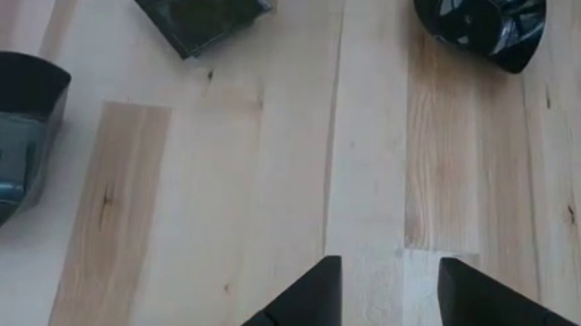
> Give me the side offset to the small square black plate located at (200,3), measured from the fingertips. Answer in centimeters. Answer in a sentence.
To line the gripper up with the small square black plate located at (200,3), it needs to move 10.4 cm left.
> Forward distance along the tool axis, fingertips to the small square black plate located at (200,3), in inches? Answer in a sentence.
Projected onto the approach axis, the distance from the fingertips to the small square black plate located at (200,3) comes to 7.7 in.
